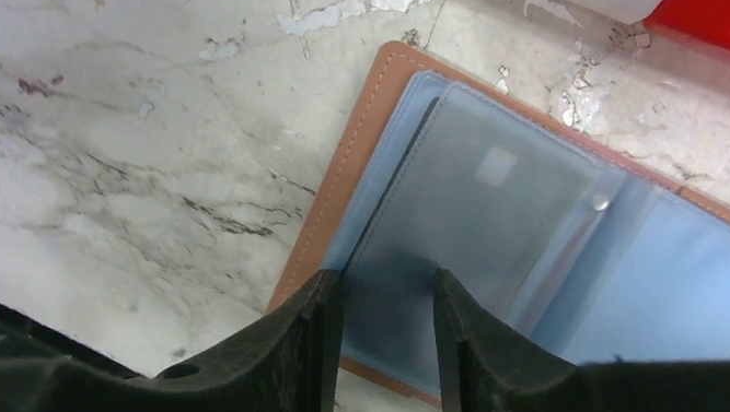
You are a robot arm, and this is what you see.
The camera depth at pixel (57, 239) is 16.6 centimeters.
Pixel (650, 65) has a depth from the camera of 13.7 centimeters.
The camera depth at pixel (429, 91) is 14.0 centimeters.
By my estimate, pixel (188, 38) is 14.8 centimeters from the camera.
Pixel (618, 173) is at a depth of 14.0 centimeters.
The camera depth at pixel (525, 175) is 14.1 centimeters.
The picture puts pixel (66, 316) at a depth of 17.2 centimeters.
